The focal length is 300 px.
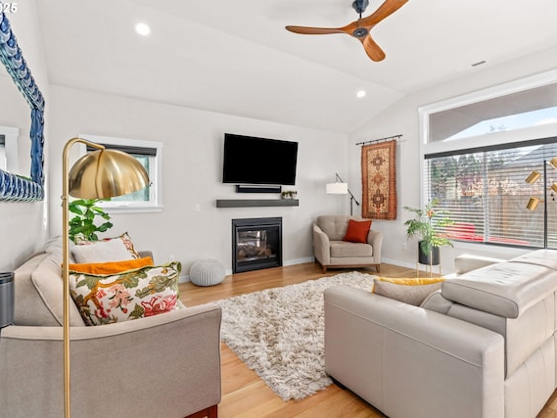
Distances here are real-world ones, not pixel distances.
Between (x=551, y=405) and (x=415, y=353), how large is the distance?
108cm

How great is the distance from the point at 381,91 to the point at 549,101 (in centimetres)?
221

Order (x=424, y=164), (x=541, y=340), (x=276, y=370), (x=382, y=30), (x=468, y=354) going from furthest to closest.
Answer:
(x=424, y=164) > (x=382, y=30) > (x=276, y=370) > (x=541, y=340) > (x=468, y=354)

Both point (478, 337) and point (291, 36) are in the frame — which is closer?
point (478, 337)

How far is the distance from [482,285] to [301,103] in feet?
13.6

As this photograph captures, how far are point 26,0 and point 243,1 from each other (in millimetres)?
1642

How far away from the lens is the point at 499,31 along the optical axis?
3223 millimetres

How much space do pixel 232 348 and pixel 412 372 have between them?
58.2 inches

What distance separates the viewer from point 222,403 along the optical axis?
178 centimetres

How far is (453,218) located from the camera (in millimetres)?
4555

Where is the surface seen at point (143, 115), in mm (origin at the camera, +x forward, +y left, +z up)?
(4035, 1815, 1265)

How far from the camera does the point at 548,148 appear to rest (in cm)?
359

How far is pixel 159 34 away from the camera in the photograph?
3.16 metres

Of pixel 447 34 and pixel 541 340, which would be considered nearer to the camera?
pixel 541 340

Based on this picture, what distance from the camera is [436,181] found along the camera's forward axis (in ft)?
15.6

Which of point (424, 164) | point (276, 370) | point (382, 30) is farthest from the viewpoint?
point (424, 164)

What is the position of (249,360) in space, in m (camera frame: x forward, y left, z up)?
(2.20, 0.21, -1.12)

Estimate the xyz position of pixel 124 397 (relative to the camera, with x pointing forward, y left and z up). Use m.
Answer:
(1.25, 0.64, -0.78)

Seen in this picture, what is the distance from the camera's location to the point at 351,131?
604 cm

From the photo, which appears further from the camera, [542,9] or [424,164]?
[424,164]

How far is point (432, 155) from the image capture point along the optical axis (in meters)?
4.72

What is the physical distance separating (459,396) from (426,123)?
4.60m

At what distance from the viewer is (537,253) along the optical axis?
1.91 metres
